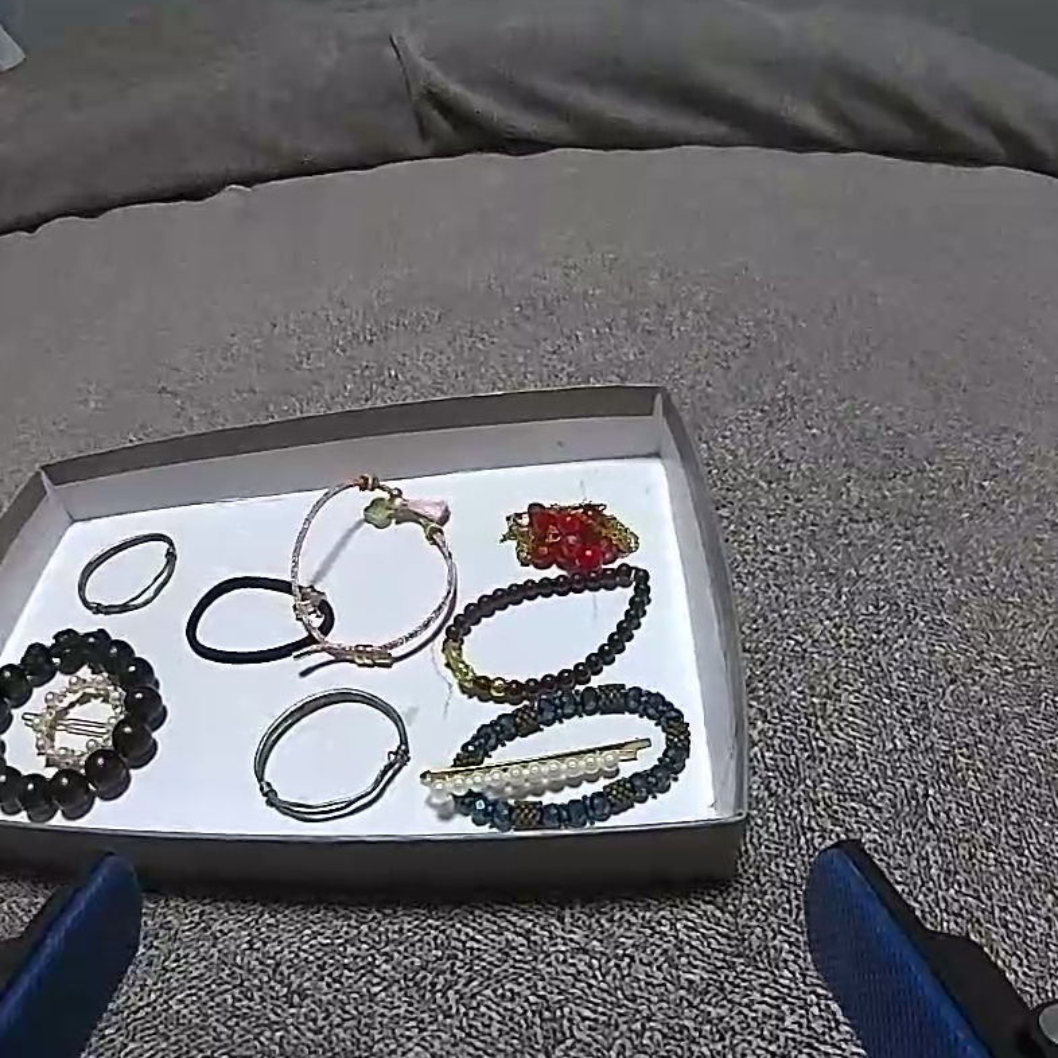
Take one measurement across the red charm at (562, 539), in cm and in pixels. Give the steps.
True size ≈ 4.8 cm
Edge pixels: (509, 539), (638, 539)
Apparent size = 638 - 509 = 129 px
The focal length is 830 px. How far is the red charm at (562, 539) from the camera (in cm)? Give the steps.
Distance = focal length · true size / apparent size = 830 · 4.8 / 129 = 30.9 cm
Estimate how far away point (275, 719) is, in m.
0.273
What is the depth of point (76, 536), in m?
0.372
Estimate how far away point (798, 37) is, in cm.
55.5
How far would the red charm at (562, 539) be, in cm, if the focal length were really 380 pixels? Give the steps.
Distance = focal length · true size / apparent size = 380 · 4.8 / 129 = 14.1 cm
